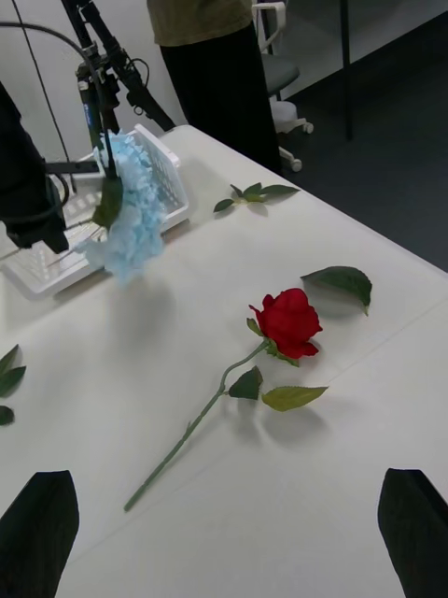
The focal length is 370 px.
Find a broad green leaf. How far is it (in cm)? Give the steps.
Position in the image: (282, 397)
Endpoints: (262, 399), (315, 399)
Apparent size = 315 - 262 = 53 px
True size ~ 5.6 cm
Depth = focal length * true size / apparent size = 370 * 5.6 / 53 = 39.1 cm
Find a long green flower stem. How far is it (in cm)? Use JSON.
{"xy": [190, 428], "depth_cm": 43.8}
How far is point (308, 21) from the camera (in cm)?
235.6
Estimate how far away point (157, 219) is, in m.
0.521
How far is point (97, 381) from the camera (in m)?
0.532
